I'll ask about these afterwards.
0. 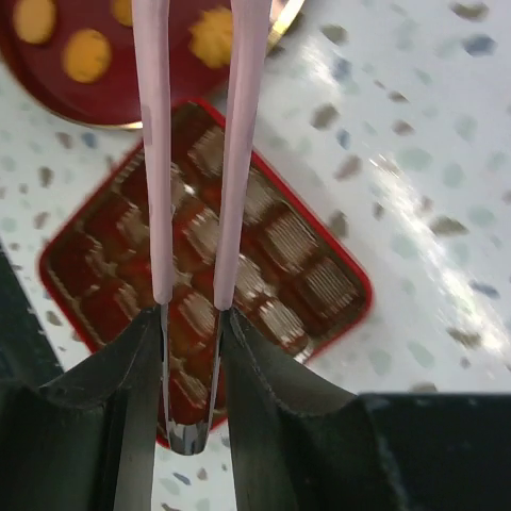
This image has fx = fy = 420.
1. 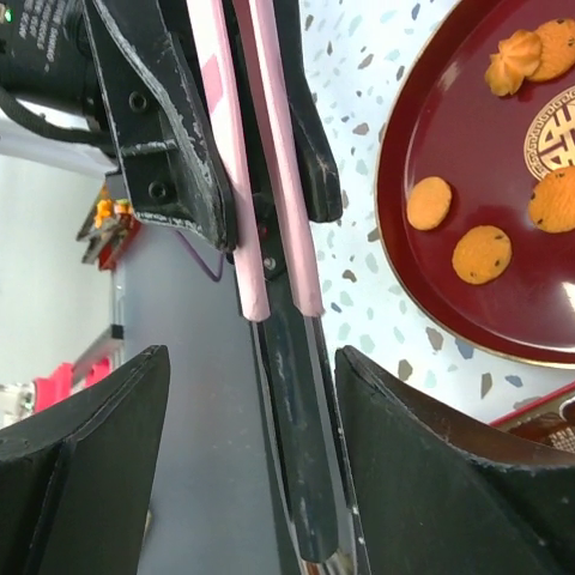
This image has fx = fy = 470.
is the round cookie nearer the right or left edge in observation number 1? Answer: right
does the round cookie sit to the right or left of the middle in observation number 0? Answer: left
